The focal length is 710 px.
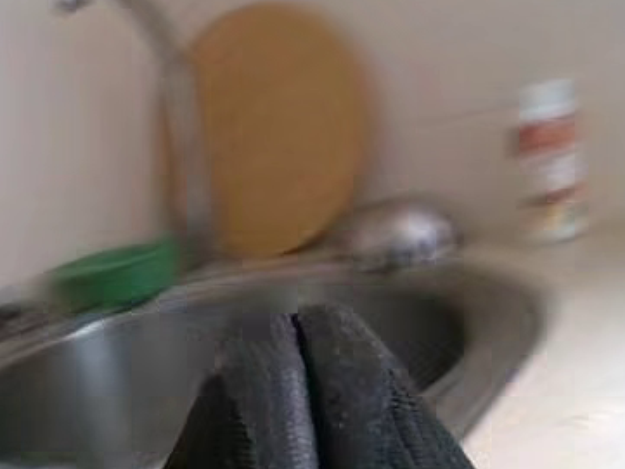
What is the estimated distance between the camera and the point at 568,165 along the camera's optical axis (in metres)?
0.592

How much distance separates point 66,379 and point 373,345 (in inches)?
20.50

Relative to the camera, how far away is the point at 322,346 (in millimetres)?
82

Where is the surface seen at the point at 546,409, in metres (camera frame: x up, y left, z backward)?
(-0.076, -0.100, -0.308)

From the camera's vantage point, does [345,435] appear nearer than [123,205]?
Yes

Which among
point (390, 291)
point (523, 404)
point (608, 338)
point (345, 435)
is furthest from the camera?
point (390, 291)

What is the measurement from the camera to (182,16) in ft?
2.745

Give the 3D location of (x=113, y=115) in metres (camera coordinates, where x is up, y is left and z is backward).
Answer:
(0.137, 0.230, -0.782)

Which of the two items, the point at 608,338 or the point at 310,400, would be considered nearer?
the point at 310,400

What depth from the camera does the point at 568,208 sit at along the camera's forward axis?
595 millimetres

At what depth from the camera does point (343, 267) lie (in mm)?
631

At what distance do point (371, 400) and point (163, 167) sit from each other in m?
0.786

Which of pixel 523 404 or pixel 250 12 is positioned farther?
pixel 250 12

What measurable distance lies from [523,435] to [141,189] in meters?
0.603

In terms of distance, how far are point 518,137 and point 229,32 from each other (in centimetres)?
36.9

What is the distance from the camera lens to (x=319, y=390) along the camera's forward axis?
2.93 inches

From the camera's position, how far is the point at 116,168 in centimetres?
77.5

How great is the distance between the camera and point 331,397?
0.239 feet

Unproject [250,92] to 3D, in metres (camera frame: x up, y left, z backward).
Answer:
(0.158, 0.072, -0.780)

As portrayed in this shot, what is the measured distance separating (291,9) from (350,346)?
2.422 feet

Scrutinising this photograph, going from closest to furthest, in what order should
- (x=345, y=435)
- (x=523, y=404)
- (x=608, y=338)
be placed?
(x=345, y=435)
(x=523, y=404)
(x=608, y=338)

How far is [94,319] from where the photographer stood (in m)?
0.602
